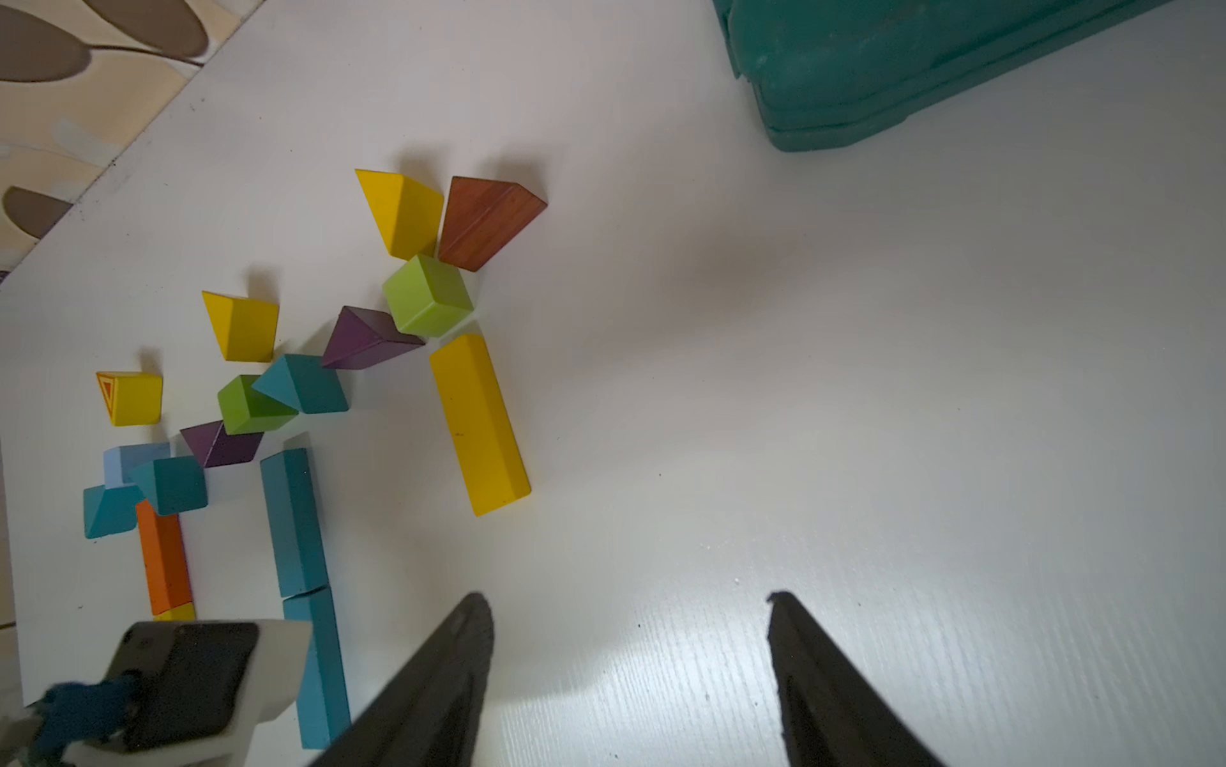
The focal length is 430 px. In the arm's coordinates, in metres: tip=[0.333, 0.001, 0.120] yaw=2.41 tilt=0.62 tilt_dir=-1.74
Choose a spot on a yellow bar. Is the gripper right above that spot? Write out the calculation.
Yellow bar: pixel (491, 464)
Going straight down, the gripper lands at: (711, 505)
Offset right in the picture ~ -0.115 m
Offset up in the picture ~ 0.013 m
Picture right, in the arm's axes = (cos(yaw), sin(yaw)) = (cos(2.41), sin(2.41)) = (-0.744, 0.668)
Picture up, in the arm's axes = (-sin(yaw), cos(yaw)) = (-0.668, -0.744)
Move = offset right * picture right + offset up * picture up = -0.115 * (-0.744, 0.668) + 0.013 * (-0.668, -0.744) = (0.077, -0.086) m
New position = tip + move = (0.333, 0.001) + (0.077, -0.086) = (0.410, -0.085) m
Length of the move = sqrt(0.077**2 + (-0.086)**2) = 0.115 m
Lined up (within 0.02 m)? 0.115 >= 0.02, so no
